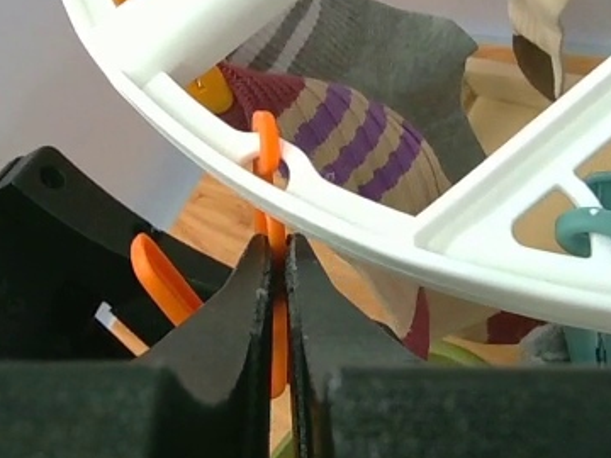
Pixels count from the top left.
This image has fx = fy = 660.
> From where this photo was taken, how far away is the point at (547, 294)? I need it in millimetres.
About 101 mm.
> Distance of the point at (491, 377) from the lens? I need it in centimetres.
Around 3.6 cm.
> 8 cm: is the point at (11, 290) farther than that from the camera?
Yes.
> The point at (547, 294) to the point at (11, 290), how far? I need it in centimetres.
roughly 14.1 cm
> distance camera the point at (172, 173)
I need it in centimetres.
I'd say 85.7 cm.
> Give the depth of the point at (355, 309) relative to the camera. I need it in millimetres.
Around 103 mm.
